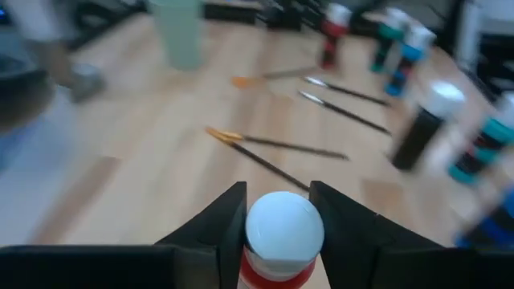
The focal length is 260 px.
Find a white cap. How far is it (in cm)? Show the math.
Location: (446, 99)
Edges: (436, 116), (452, 84)
Span in the image = √((452 - 436)² + (116 - 84)²) = 36 px
True span ≈ 3.4 cm
Distance = focal length × true span / span in the image = 260 × 3.4 / 36 = 24.6 cm
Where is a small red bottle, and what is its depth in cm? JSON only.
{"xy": [338, 32], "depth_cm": 43.6}
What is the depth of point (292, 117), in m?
0.366
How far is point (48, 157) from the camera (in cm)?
28.7
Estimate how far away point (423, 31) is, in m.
0.362
